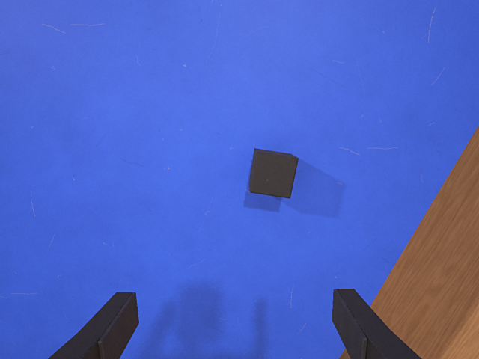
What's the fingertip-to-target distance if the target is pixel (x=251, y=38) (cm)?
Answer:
20.8 cm
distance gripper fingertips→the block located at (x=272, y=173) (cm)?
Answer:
12.0 cm
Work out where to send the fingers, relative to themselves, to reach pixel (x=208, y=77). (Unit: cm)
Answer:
2.8 cm to the left / 12.1 cm up / 14.2 cm forward
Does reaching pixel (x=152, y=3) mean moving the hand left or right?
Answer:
left
